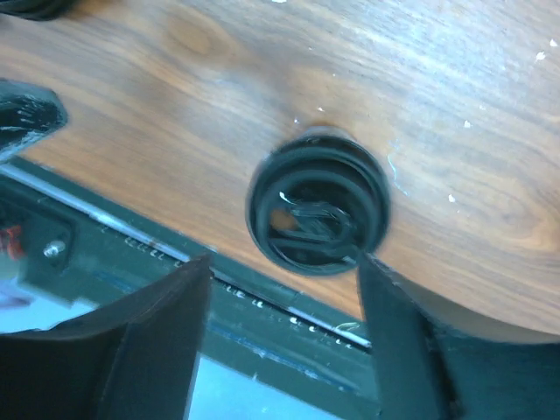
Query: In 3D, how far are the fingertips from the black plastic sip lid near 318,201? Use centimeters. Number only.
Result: 5.7
